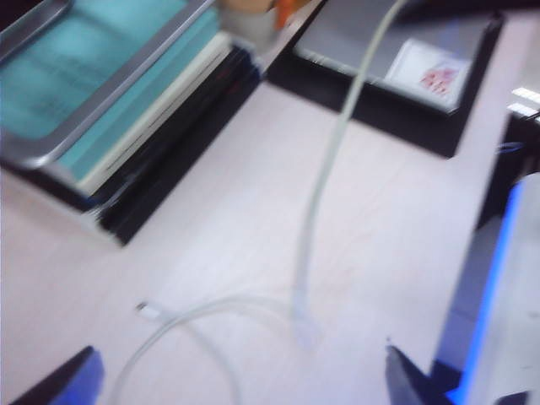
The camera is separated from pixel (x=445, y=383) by 35.4 cm.
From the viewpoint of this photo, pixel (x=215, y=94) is 46.0 cm away.
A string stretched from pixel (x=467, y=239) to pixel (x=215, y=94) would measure 33.2 cm.
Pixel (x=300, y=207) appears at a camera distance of 43.7 cm.
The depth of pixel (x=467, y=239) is 42.4 cm.
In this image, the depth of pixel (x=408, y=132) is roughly 48.9 cm.
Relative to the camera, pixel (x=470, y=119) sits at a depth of 50.7 cm.
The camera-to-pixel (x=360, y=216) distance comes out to 43.3 cm.
